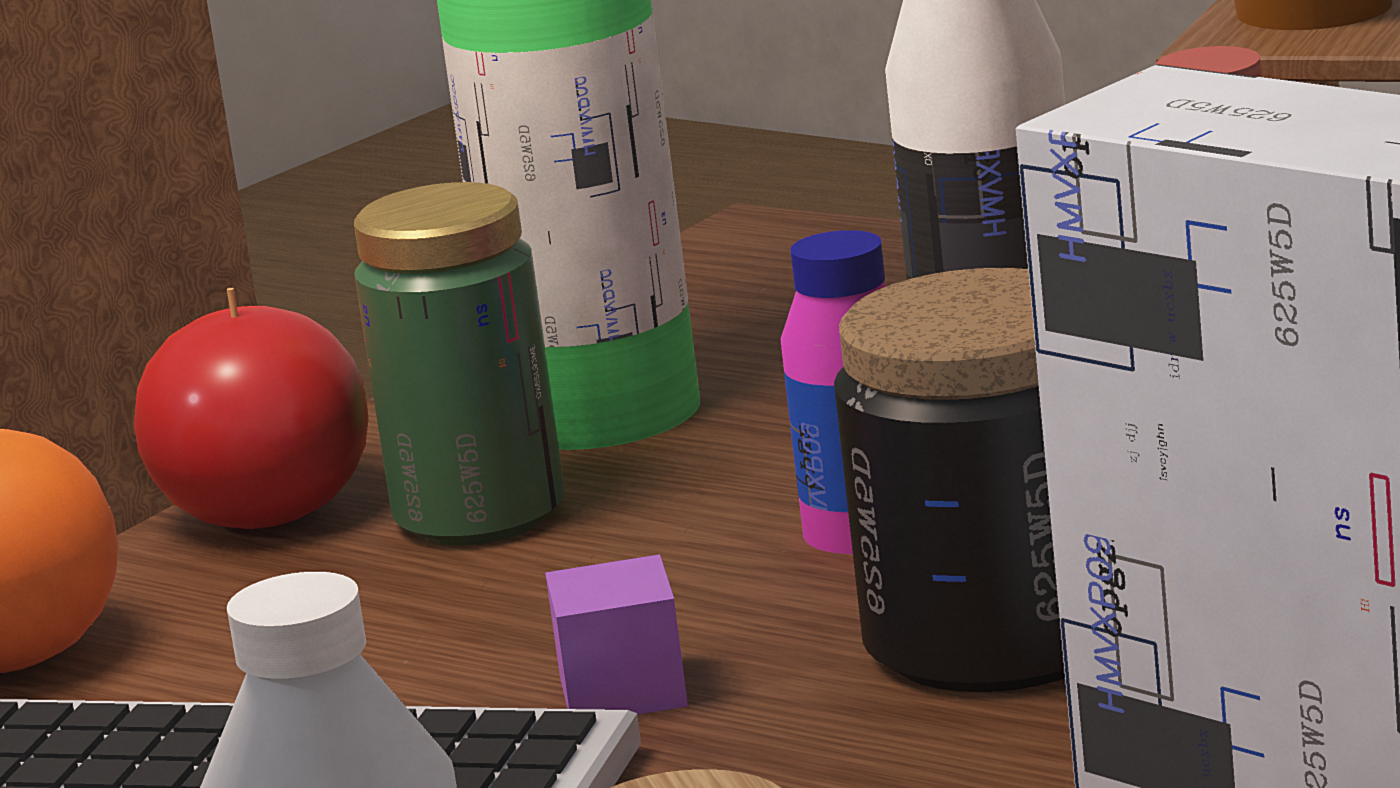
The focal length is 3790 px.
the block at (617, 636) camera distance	115 cm
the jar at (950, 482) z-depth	112 cm
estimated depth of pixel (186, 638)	125 cm
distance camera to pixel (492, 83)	133 cm
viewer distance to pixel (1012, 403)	111 cm
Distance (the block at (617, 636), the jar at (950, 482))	11 cm
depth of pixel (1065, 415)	103 cm
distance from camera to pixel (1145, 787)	105 cm
